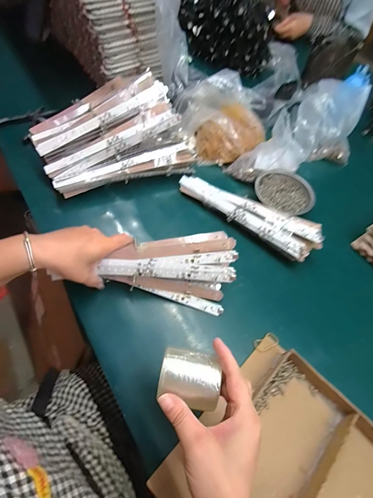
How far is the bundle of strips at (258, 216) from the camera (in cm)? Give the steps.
Endpoints: (180, 190), (322, 244)
Physical size: about 31.1 cm
Size in the image = sqrt((322 - 180)^2 + (244 - 190)^2) = 152 px
Focal length: about 260 px
Depth = focal length * physical size / size in the image = 260 * 31.1 / 152 = 53.2 cm
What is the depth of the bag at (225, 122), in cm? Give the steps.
Endpoints: (198, 81), (236, 160)
Physical size: about 21.3 cm
Size in the image = sqrt((236 - 198)^2 + (160 - 81)^2) = 88 px
Depth = focal length * physical size / size in the image = 260 * 21.3 / 88 = 62.9 cm
